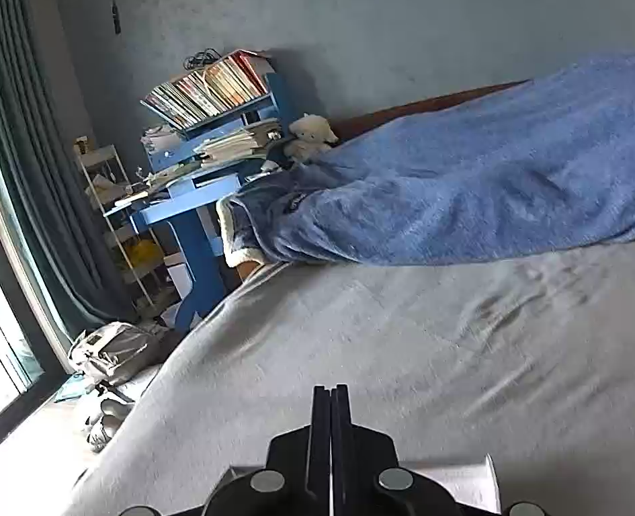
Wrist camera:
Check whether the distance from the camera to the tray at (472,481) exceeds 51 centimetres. Nope
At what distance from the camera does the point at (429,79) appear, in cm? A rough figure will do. Maybe 155 centimetres.
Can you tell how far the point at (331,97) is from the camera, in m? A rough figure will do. The point at (331,97) sits about 1.72 metres away.
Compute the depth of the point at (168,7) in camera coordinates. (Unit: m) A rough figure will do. About 1.77 metres.
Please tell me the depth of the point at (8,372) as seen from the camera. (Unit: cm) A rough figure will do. The depth is 165 centimetres.
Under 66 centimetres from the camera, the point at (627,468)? Yep
